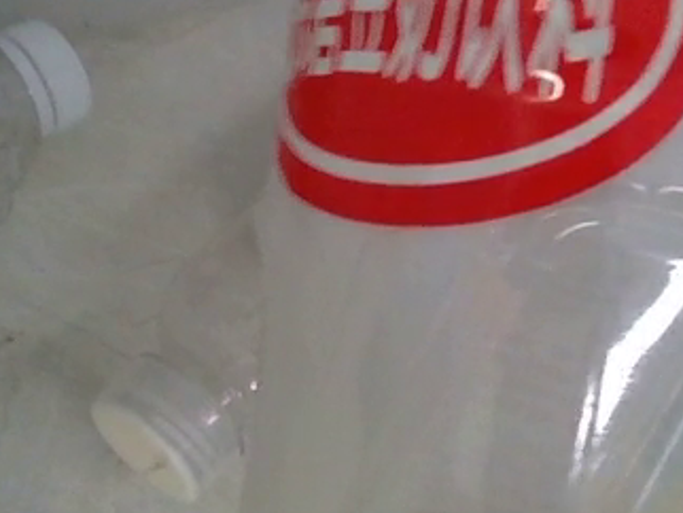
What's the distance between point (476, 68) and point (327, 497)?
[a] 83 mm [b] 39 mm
[b]
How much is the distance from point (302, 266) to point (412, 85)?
19 mm
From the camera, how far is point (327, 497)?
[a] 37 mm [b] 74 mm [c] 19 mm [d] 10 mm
[b]
